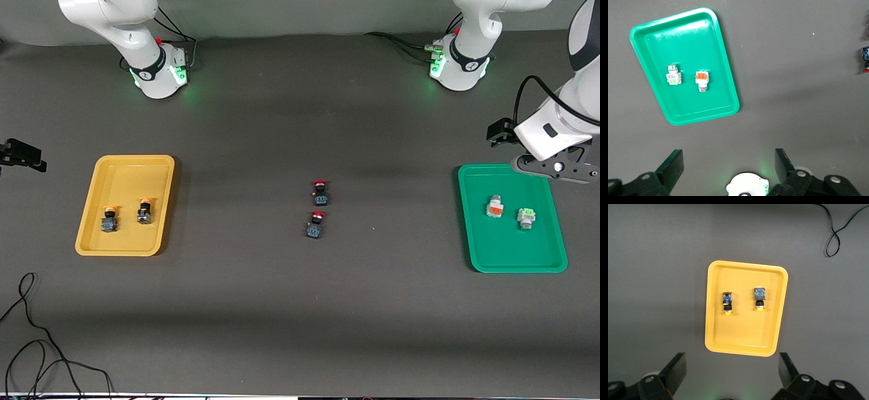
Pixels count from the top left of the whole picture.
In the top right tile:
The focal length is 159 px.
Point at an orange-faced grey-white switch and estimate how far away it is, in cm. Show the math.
Location: (702, 80)
Endpoints: (702, 71), (702, 92)
Span in the image = 92 - 71 = 21 px
Real span ≈ 6.8 cm
Distance from the camera = focal length * real span / span in the image = 159 * 6.8 / 21 = 51.5 cm
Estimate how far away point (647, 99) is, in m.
0.555
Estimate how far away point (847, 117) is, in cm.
55.9
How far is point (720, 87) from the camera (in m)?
0.531
